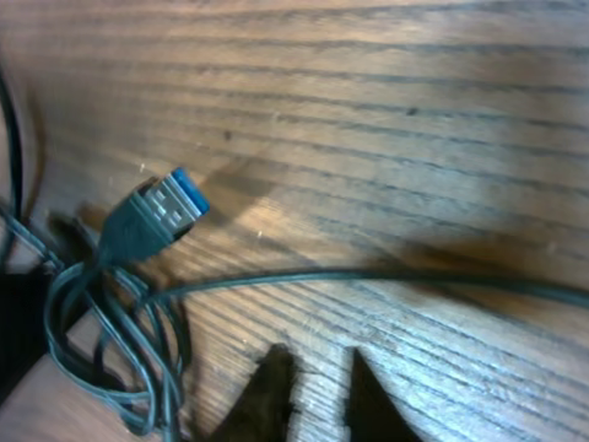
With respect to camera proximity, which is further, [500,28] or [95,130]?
[95,130]

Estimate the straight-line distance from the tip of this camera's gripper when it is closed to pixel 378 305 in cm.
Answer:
3.0

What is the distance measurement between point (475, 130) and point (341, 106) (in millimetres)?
36

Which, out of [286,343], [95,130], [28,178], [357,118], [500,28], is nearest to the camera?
[500,28]

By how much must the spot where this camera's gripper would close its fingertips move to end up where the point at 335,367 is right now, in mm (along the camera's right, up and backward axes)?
(7, -13, -34)

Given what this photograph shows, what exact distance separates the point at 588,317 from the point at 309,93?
92mm

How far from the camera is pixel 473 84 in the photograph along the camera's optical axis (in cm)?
9.2

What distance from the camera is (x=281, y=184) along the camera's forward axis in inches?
4.89

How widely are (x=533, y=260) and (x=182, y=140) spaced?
114mm

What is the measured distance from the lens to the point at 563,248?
8.9 centimetres

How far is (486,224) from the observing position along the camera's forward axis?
9.7 cm

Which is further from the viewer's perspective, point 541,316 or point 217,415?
point 217,415

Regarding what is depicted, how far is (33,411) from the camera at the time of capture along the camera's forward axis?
24.1 cm

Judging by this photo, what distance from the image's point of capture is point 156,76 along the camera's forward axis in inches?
5.49

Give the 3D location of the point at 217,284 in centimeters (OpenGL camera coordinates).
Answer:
(-2.7, -2.3, -14.7)

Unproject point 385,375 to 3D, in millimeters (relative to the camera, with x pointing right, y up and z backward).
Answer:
(28, -47, -120)

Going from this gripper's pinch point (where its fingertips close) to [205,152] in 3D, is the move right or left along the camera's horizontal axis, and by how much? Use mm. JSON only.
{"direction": "left", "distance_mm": 37}

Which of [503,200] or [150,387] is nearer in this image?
[503,200]

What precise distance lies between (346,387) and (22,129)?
176mm

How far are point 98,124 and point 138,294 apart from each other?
0.069 m

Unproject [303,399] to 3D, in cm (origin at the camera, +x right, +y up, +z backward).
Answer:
(0.3, -6.2, -13.9)

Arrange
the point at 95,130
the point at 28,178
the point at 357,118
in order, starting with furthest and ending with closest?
1. the point at 28,178
2. the point at 95,130
3. the point at 357,118

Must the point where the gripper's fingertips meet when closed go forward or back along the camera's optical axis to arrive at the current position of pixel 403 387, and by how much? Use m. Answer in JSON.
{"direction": "forward", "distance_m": 0.024}

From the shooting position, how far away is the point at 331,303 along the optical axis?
12.5 centimetres

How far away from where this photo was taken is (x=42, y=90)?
17.1 centimetres

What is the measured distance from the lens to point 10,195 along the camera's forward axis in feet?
0.659
